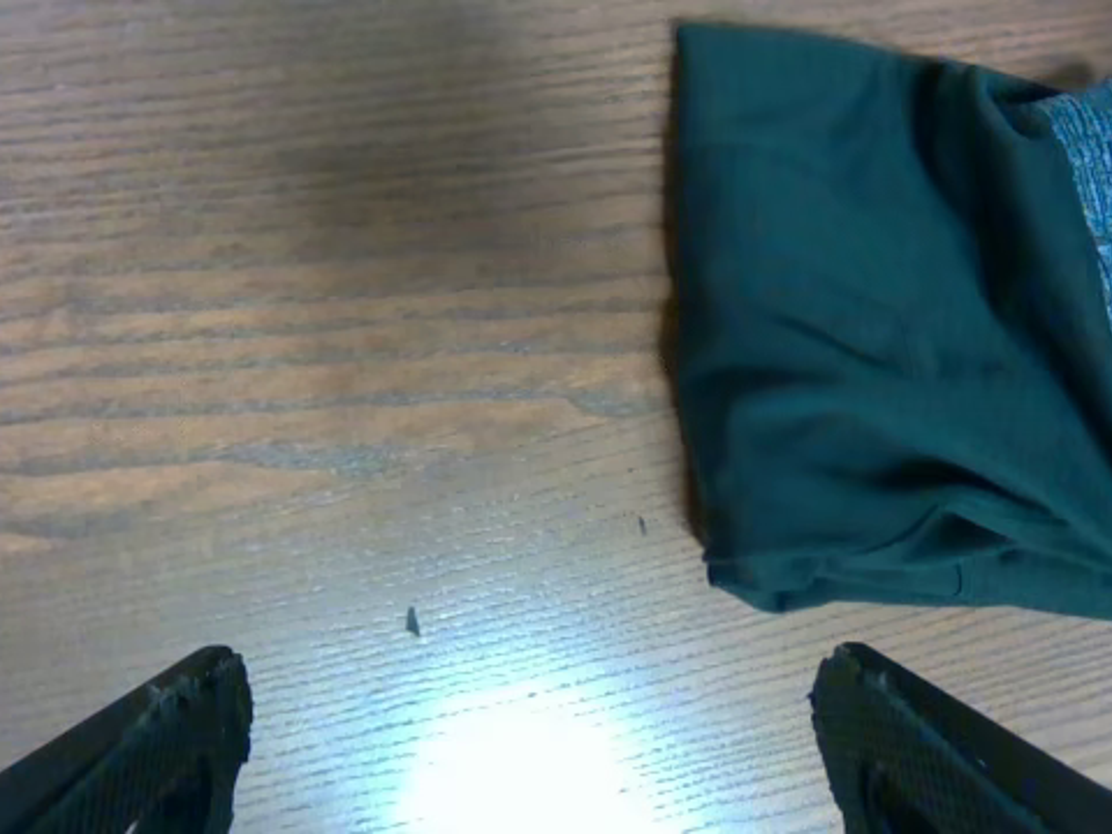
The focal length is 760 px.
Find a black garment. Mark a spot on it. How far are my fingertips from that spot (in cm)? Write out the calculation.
Where the fingertips would meet: at (529, 684), depth ≈ 9.5 cm
Black garment: at (939, 462), depth ≈ 25.1 cm
Forward = object depth − fingertip depth = 25.1 − 9.5 = 15.6 cm
Right of the fingertips ≈ 13.6 cm
Down from the fingertips ≈ -1.9 cm
Straight-line distance = √(forward² + right² + down²) = √(15.6² + 13.6² + (-1.9)²) = 20.8 cm
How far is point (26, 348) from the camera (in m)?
0.229
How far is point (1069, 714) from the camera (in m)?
0.269
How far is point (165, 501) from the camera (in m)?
0.233
